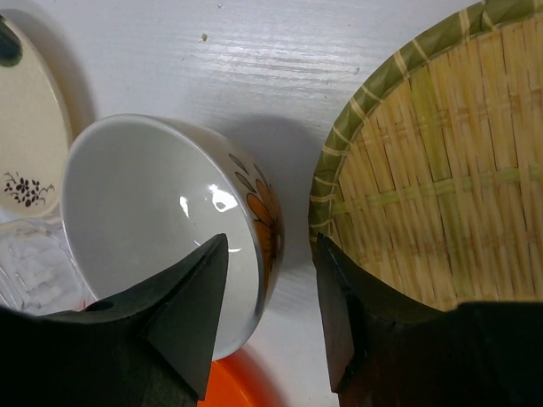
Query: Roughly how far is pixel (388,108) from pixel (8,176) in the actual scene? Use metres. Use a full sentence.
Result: The Euclidean distance from pixel (388,108) to pixel (8,176) measures 0.312 m.
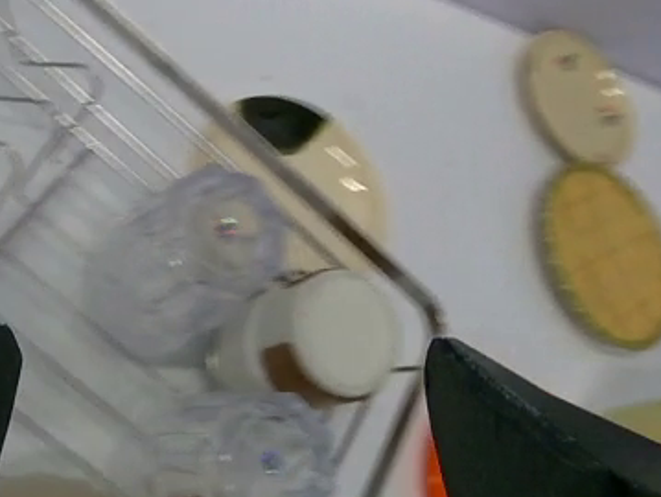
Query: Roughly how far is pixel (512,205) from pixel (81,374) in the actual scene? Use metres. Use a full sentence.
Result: The Euclidean distance from pixel (512,205) to pixel (81,374) measures 0.411 m.
